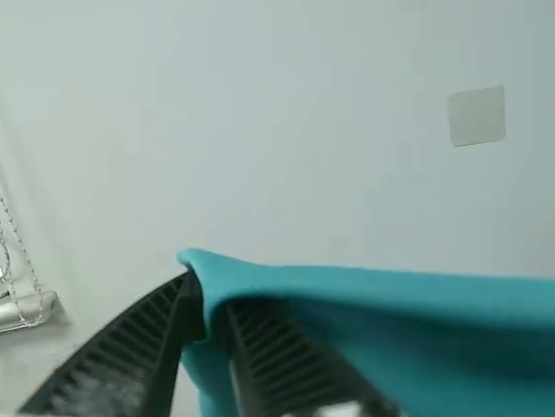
Does the small plate at (475, 114) fit in 10 cm of space side to side? Return a boolean.

True

Which is more close to camera, the sill at (0, 318) or the small plate at (475, 114)?

small plate

